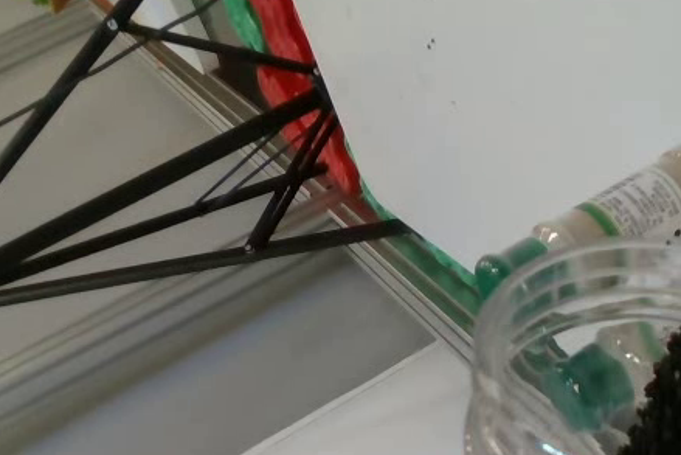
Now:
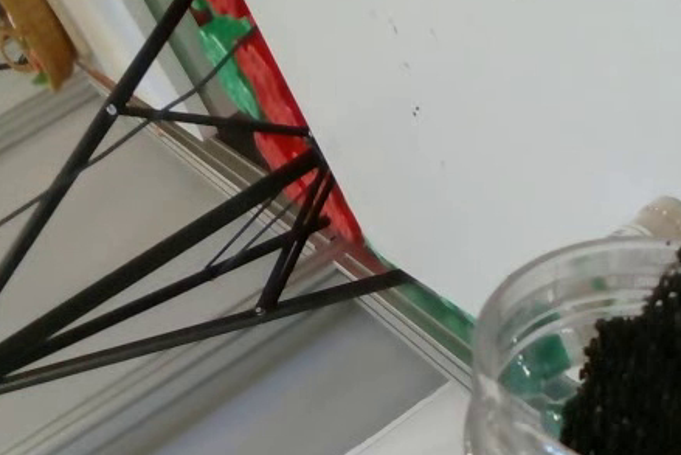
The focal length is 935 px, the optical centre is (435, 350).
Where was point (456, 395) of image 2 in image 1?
[445, 357]
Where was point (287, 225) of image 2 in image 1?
[281, 169]
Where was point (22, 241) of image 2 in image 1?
[8, 156]
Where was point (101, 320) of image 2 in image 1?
[85, 246]
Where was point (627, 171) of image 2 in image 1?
[650, 116]
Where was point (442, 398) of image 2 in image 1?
[429, 357]
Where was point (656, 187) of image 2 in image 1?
[679, 134]
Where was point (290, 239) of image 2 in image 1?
[284, 183]
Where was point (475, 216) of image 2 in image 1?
[481, 162]
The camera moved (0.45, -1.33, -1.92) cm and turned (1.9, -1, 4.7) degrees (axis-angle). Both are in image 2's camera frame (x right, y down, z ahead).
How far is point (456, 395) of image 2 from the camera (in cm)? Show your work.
In image 1: (445, 357)
Lens distortion: small
Without the rotation = (445, 357) rotated by (-1.9, 1, -4.7) degrees = (463, 386)
Parallax in y = 386 - 395 = -9 px, too small to triangulate
Depth by eye ≈ 104.5 cm
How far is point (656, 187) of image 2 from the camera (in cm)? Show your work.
In image 1: (679, 134)
Lens distortion: small
Without the rotation = (679, 134) rotated by (-1.9, 1, -4.7) degrees = (677, 146)
Parallax in y = 146 - 187 = -41 px
Pixels from centre = 146 - 350 = -204 px
Depth = (focal length · move down - pixels from centre · move ahead) / parallax = (935 · (-1.33) - (-204) · (-1.92)) / (-41) = (-1243.55 - 391.68) / (-41) = -1635.23 / (-41) = 39.9 cm
